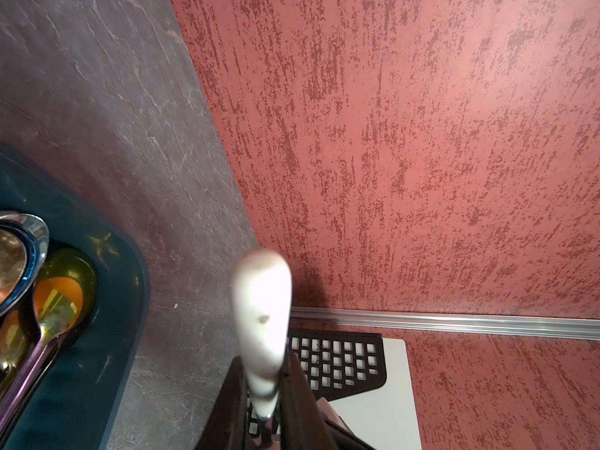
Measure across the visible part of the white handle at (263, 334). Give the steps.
True span ≈ 1.5 cm
Endpoints: (236, 334), (287, 334)
Span in the image = 287 - 236 = 51 px
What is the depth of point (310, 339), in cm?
51.6
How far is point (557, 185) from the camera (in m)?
0.42
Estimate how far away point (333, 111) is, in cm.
41.4
